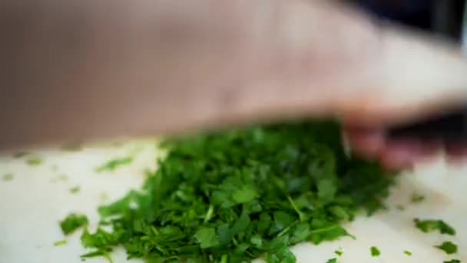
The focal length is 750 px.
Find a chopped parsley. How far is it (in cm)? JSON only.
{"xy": [434, 226], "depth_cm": 31.9}
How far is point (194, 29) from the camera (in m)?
0.182
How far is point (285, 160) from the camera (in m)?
0.361
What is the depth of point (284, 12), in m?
0.190
